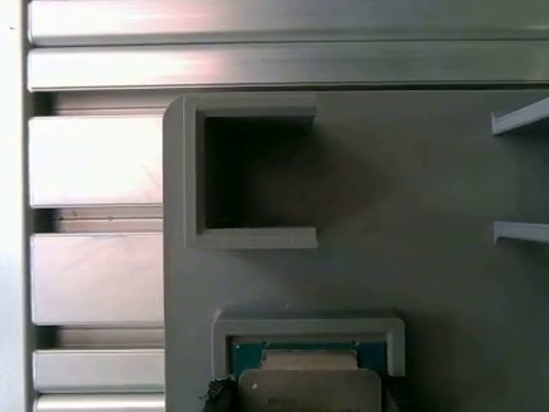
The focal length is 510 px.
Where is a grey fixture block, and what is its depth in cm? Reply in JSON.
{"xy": [235, 132], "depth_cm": 15.2}
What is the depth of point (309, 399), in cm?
14.9
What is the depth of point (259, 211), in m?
0.165
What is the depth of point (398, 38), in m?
0.171
